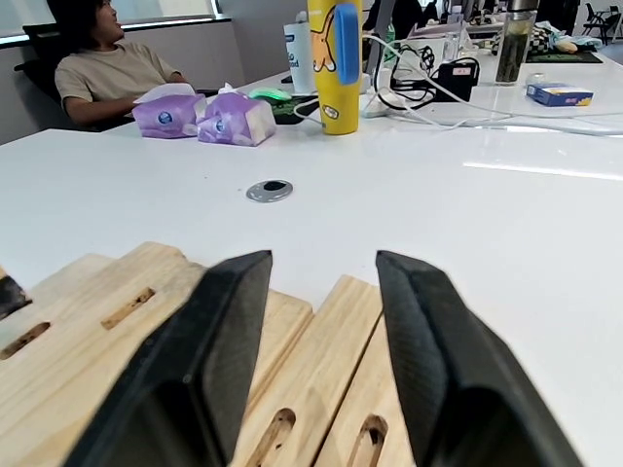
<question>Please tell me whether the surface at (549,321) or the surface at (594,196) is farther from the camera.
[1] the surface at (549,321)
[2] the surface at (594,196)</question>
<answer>[2]</answer>
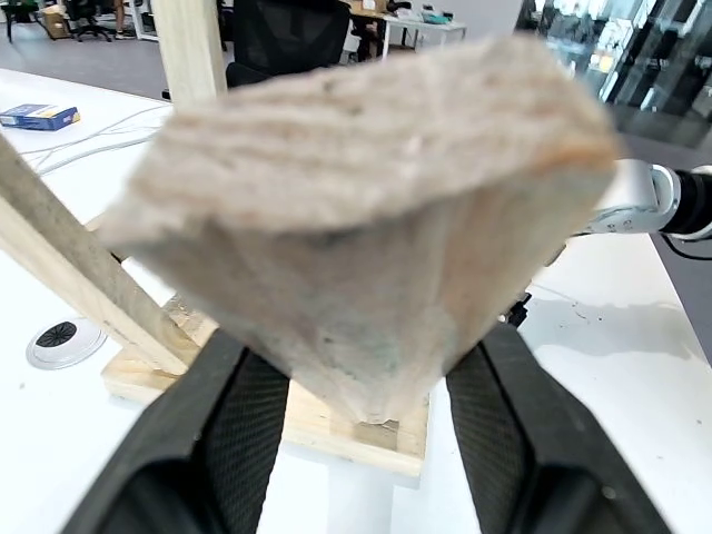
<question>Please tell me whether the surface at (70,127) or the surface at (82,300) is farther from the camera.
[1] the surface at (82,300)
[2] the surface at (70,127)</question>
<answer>[2]</answer>
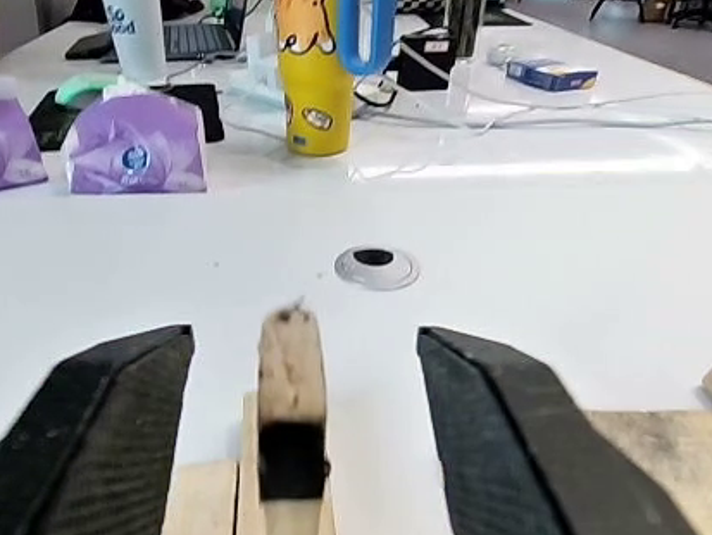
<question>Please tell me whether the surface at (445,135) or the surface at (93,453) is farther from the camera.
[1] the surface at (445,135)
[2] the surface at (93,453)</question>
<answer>[1]</answer>
